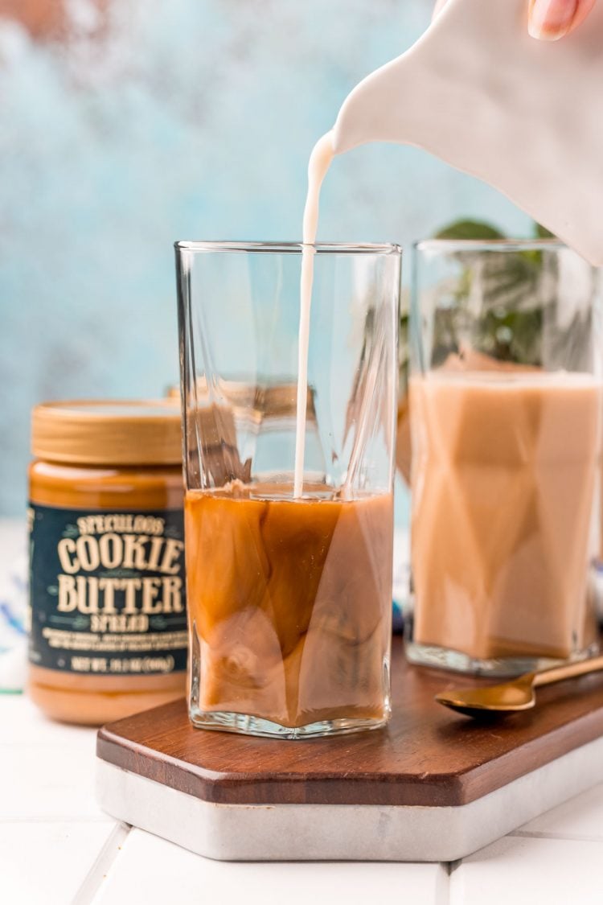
How far away from the viewer does the jar lid at 108,432 sit? Answer: 62.8 cm
Distance, the tall clear glass at 245,499 to the spoon bowl at 492,697? Answer: 10.8 cm
Roughly how long would you say the tall clear glass at 245,499 is? Answer: 15.6 cm
How long is the cookie butter jar at 107,558, measured along its longest visible side? Answer: 11.1 cm
Could you tell me whether the tall clear glass at 245,499 would fit into a gap 2.8 cm wide? Answer: no
Now find how far the cookie butter jar at 107,558 is from the jar lid at 108,432. Answer: 4.4 cm
